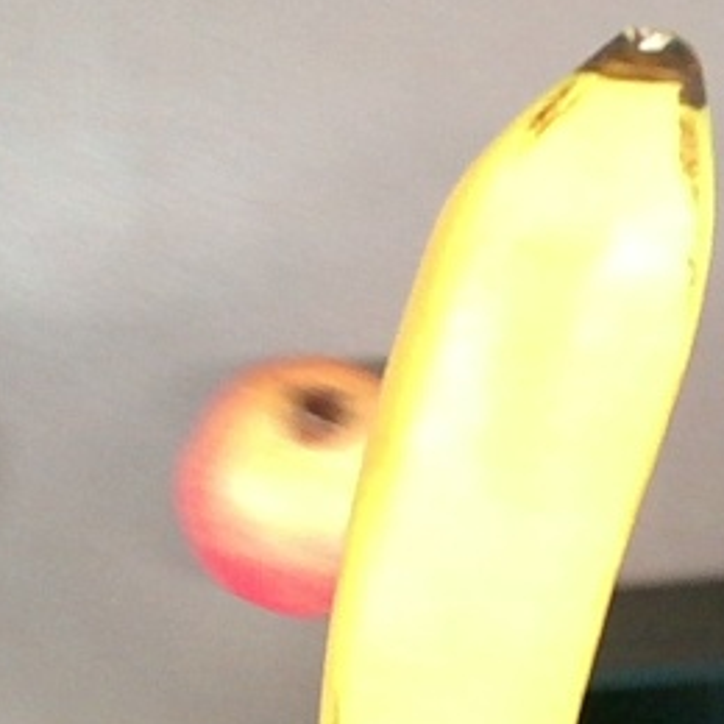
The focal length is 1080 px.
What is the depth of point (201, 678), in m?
0.385
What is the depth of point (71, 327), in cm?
36.7
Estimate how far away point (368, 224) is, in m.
0.358
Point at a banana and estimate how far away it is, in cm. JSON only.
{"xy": [541, 352], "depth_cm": 12.3}
